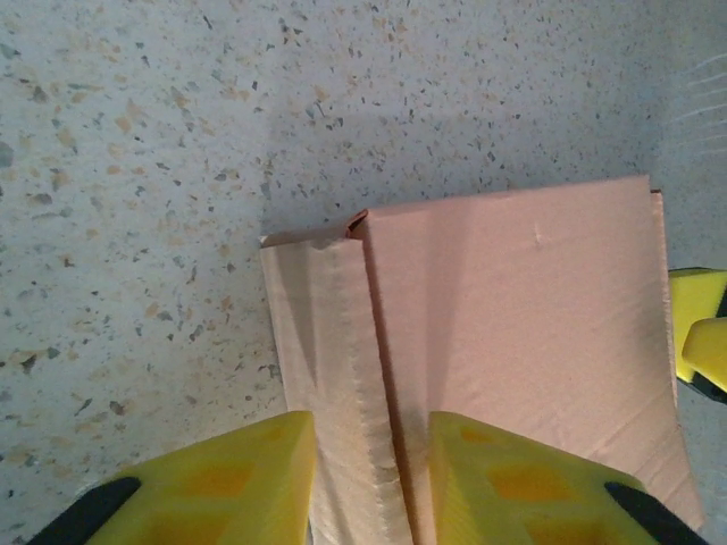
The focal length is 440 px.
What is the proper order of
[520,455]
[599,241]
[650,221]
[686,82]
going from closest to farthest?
[520,455], [599,241], [650,221], [686,82]

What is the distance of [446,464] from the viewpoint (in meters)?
0.071

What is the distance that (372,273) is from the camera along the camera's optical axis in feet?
0.292

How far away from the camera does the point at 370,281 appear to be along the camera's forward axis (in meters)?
0.089

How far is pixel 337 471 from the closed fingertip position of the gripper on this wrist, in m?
0.014

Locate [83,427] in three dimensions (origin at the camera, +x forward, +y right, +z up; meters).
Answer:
(0.090, -0.057, -0.032)

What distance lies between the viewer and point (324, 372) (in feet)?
0.313

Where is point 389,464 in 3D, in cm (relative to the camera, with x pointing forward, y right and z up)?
(8.9, 0.5, -3.9)

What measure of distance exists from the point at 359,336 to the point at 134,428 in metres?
0.054

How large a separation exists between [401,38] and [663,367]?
0.158 meters

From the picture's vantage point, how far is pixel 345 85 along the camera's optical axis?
13.3 centimetres

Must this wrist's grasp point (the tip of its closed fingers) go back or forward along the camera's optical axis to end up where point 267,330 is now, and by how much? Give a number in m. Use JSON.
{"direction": "forward", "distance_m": 0.022}

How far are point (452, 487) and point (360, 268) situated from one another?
41mm

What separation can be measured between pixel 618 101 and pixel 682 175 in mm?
110

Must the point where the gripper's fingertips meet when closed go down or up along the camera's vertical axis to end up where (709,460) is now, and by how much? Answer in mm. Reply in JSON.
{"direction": "down", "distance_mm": 112}

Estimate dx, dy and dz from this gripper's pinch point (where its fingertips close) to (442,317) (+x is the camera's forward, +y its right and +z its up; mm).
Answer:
(6, 16, 24)

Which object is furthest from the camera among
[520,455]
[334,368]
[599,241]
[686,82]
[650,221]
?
[686,82]

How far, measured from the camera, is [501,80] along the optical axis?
18.2cm

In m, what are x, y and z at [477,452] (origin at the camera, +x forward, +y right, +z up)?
(0.071, 0.018, -0.029)

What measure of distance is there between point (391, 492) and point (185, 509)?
0.045 meters

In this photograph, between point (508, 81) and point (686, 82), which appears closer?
point (508, 81)

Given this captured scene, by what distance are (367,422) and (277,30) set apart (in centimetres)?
10.4

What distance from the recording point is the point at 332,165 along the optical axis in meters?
0.129

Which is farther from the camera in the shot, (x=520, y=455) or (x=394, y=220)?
(x=394, y=220)

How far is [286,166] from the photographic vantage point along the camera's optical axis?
0.120 metres

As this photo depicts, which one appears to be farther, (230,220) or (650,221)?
(650,221)

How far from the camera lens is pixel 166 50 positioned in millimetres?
102
